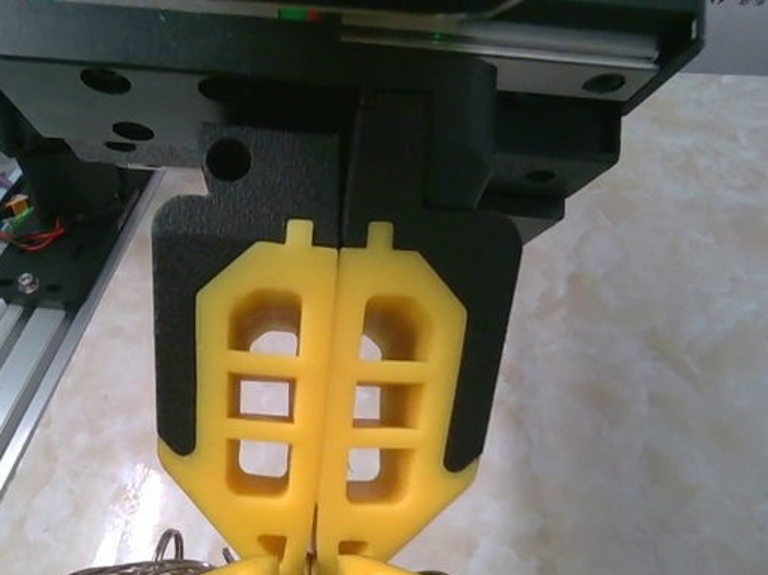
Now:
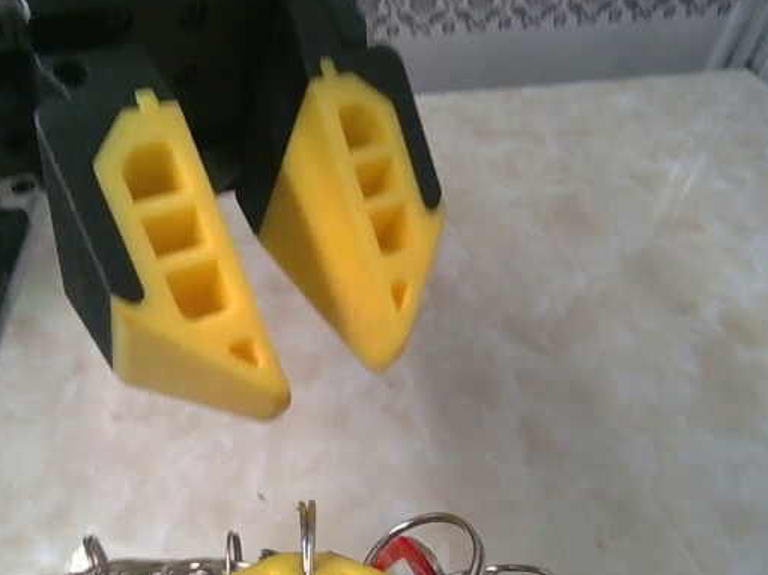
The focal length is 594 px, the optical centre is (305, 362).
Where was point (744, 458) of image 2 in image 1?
out of view
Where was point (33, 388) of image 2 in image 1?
[144, 308]
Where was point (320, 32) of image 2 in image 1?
moved
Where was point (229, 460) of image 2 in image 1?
hidden
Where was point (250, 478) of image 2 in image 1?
hidden
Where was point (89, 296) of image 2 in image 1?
moved
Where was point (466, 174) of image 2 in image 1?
[635, 164]
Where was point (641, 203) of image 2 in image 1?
out of view
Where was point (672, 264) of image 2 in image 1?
out of view
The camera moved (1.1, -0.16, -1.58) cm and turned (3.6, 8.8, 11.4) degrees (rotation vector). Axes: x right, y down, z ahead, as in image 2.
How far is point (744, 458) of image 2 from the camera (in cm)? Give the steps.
Same point in image 1: out of view, so can't triangulate
Depth by eye ≈ 32.6 cm
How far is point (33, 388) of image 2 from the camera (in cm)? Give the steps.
Same point in image 1: (144, 308)
Lens distortion: small
Corrected for the turn = (144, 308) rotated by (-3.6, -8.8, -11.4) degrees = (38, 387)
Shift in x = 38 - 33 = 5 px, too small to triangulate
Depth by eye ≈ 38.0 cm
